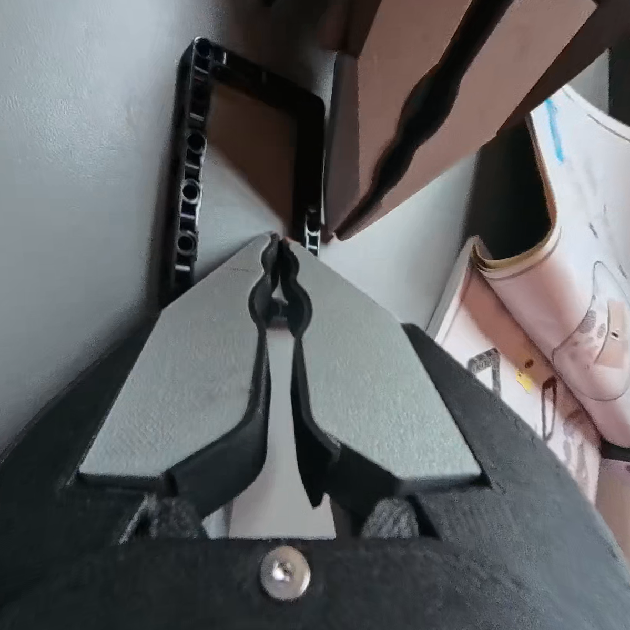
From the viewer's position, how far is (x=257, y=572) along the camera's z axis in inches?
2.06

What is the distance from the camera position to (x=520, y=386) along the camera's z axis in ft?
0.816

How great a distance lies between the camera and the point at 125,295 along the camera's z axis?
0.117m

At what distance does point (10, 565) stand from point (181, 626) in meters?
0.025

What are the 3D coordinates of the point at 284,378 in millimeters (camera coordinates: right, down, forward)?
(-11, 22, 151)

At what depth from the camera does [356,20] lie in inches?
4.32

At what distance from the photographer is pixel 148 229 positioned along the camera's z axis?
122mm

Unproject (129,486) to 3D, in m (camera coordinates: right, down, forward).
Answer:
(-0.028, 0.025, 0.064)

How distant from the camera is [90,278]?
0.364 ft

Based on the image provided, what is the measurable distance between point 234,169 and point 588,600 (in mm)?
135

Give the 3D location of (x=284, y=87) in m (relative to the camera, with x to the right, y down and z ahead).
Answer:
(-0.012, -0.086, 0.151)

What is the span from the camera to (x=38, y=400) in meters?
0.102

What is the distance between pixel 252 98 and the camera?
0.485ft

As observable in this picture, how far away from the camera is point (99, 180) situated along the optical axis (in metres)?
0.113

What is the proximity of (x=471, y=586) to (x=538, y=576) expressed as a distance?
0.011 m
